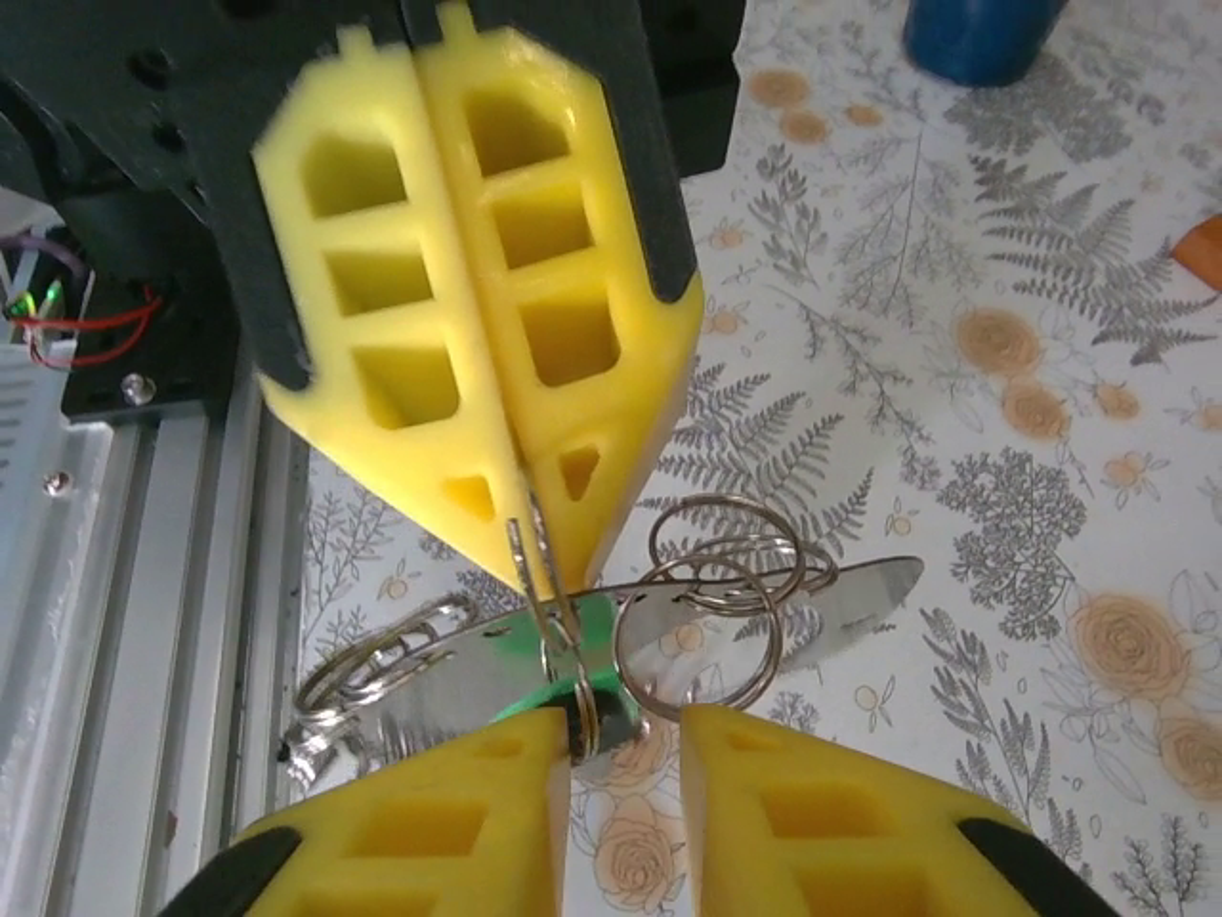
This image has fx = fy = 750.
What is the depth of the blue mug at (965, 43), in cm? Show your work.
Actual size ≈ 7.9 cm
Edges: (904, 43), (1043, 43)
Size in pixels = 1043 - 904 = 139 px
Distance from the camera = focal length · actual size / size in pixels = 750 · 7.9 / 139 = 42.6 cm
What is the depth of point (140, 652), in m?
0.278
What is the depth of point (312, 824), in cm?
6.5
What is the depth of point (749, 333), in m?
0.355
